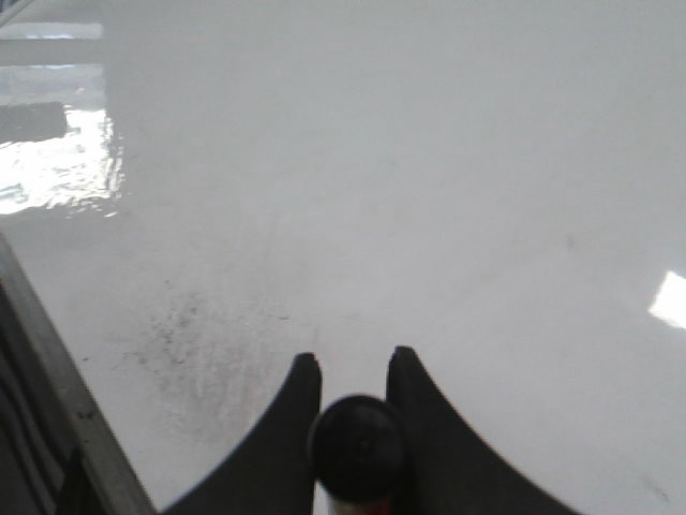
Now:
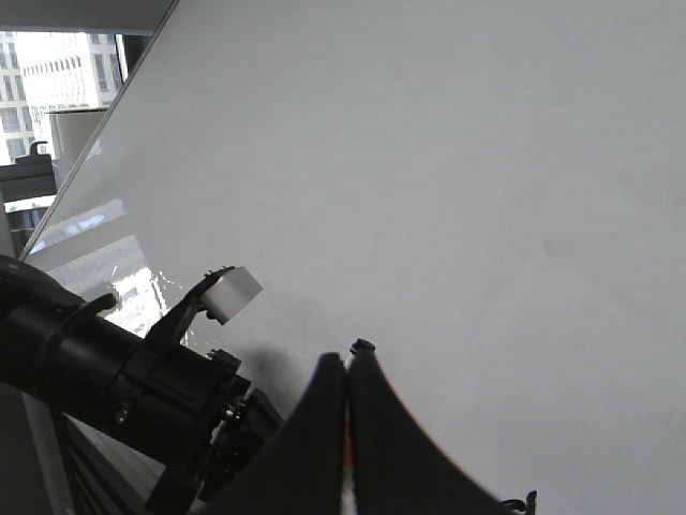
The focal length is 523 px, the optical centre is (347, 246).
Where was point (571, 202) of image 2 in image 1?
[612, 210]
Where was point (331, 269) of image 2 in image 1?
[322, 187]
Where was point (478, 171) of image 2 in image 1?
[521, 141]
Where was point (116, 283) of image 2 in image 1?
[68, 112]
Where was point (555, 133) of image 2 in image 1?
[620, 132]
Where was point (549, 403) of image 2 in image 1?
[516, 405]
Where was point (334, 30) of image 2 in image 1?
out of view
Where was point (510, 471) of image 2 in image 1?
hidden
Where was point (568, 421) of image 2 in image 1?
[531, 429]
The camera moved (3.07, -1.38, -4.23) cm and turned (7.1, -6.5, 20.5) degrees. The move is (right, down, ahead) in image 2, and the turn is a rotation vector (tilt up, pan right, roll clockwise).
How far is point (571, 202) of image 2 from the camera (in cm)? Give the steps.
In image 1: (612, 210)
Lens distortion: small
Without the rotation = (612, 210) rotated by (-7.1, 6.5, -20.5) degrees = (666, 167)
Disparity in x = 666 - 571 = 95 px
Pixels from centre = 666 - 347 = 319 px
Depth = (focal length · move right - pixels from centre · move ahead) / disparity = (523 · 3.07 - 319 · (-4.23)) / 95 = (1605.61 - (-1349.37)) / 95 = 2954.98 / 95 = 31.1 cm
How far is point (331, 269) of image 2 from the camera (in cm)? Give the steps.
In image 1: (322, 187)
Lens distortion: small
Without the rotation = (322, 187) rotated by (-7.1, 6.5, -20.5) degrees = (373, 253)
Disparity in x = 373 - 331 = 42 px
Pixels from centre = 373 - 347 = 26 px
Depth = (focal length · move right - pixels from centre · move ahead) / disparity = (523 · 3.07 - 26 · (-4.23)) / 42 = (1605.61 - (-109.98)) / 42 = 1715.59 / 42 = 40.8 cm
